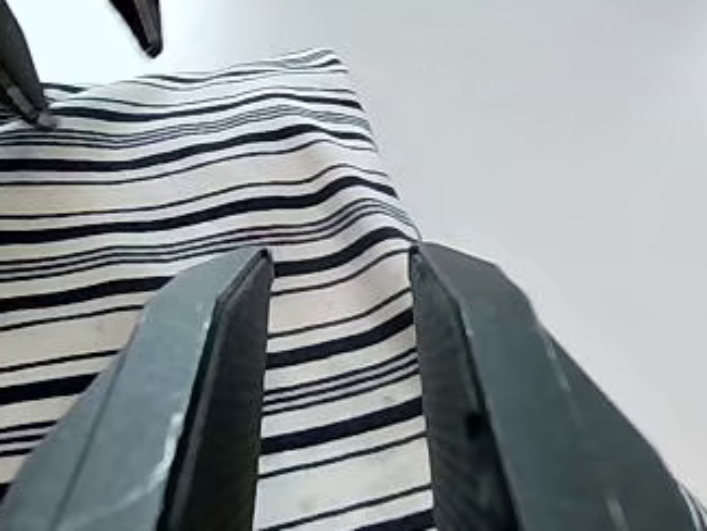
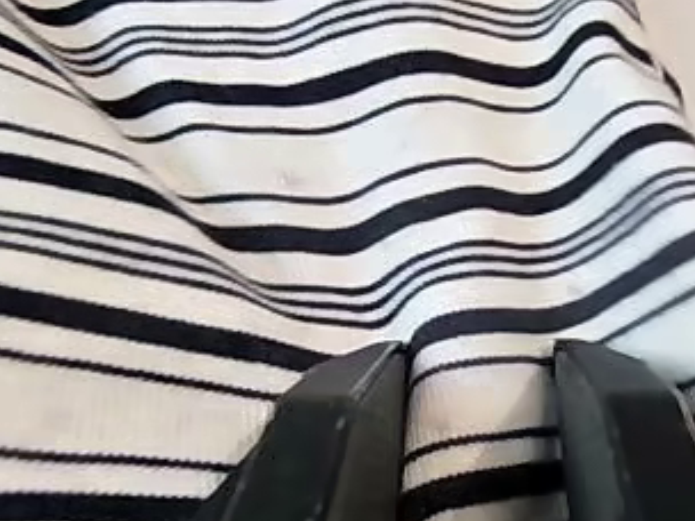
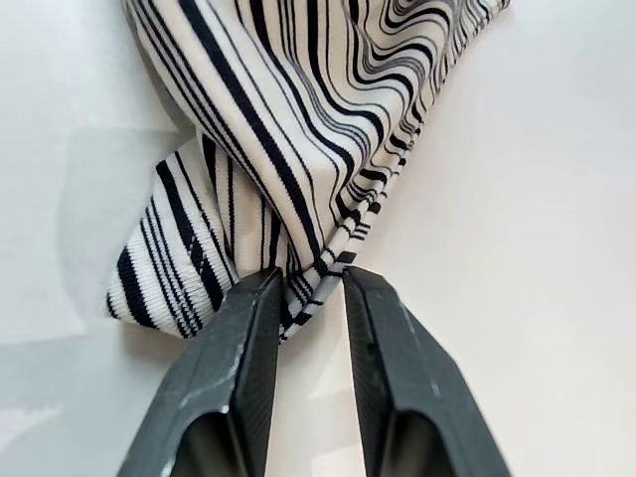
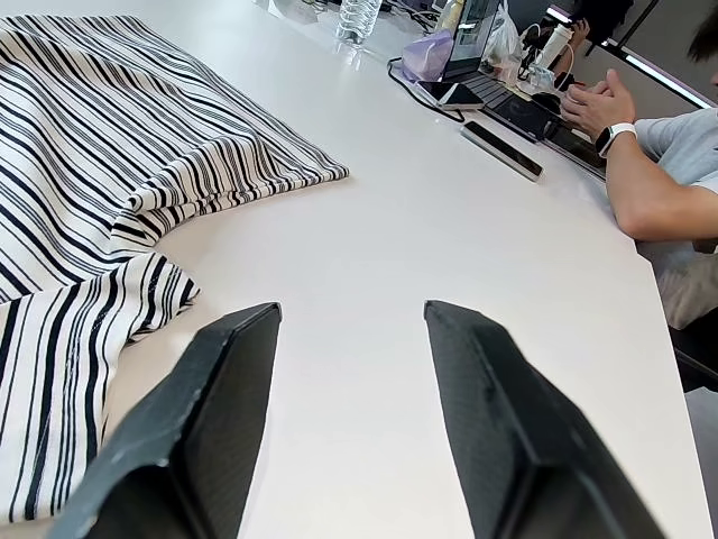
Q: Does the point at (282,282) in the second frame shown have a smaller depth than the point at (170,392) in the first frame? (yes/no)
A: No
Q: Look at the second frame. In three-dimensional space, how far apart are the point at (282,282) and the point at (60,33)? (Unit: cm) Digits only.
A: 6.0
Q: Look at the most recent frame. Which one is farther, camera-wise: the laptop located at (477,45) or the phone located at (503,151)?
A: laptop
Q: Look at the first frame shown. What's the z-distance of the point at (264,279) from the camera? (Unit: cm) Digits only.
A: 9.4
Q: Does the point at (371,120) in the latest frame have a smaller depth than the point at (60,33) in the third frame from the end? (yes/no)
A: No
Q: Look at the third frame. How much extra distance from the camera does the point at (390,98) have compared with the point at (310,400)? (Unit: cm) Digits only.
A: 2.8
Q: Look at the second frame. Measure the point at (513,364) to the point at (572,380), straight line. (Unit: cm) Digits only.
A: 1.4
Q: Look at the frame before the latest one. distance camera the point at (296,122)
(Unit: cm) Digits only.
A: 10.0
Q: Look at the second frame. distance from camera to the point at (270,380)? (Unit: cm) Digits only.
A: 9.9
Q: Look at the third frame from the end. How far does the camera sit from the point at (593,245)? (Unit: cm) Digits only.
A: 10.6
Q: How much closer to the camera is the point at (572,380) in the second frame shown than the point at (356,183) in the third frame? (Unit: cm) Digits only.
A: 3.3
